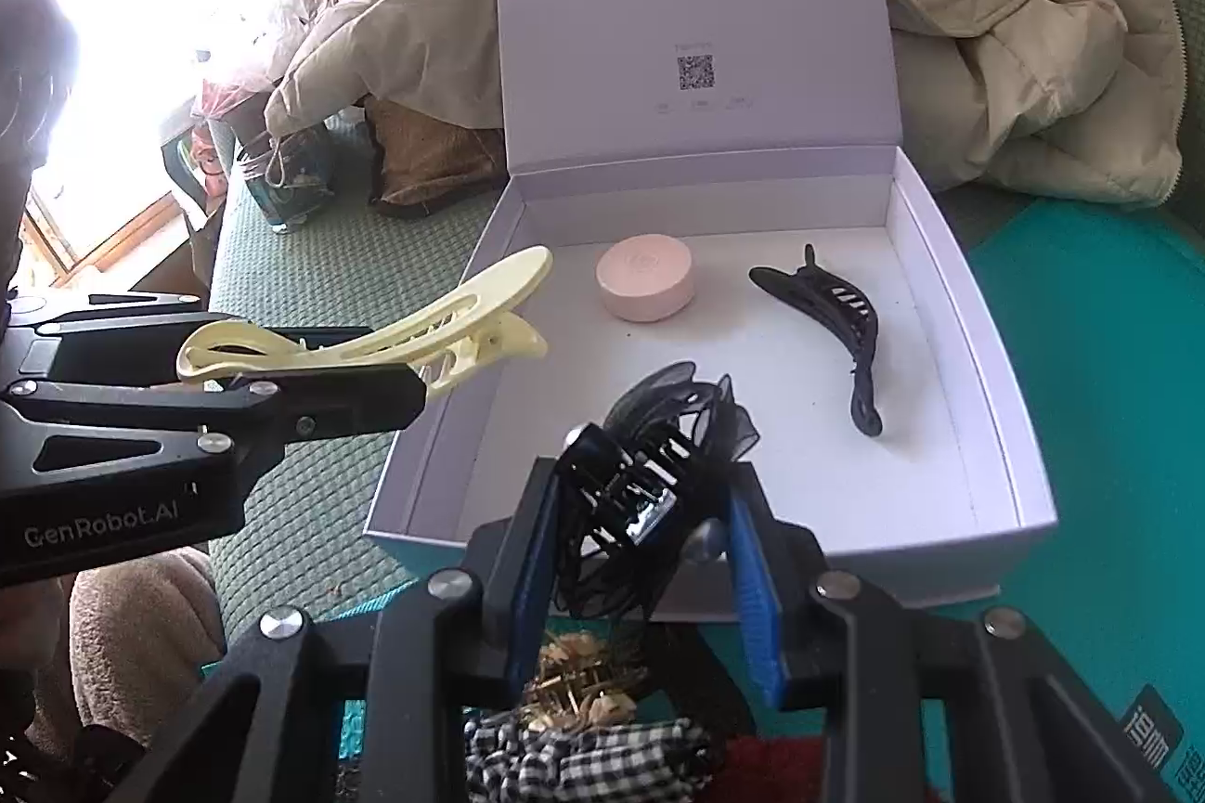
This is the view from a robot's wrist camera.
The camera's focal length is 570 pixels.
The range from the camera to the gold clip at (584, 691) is 157mm.
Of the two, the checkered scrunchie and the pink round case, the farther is the pink round case.
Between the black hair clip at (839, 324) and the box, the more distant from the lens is the black hair clip.
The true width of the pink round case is 49mm.
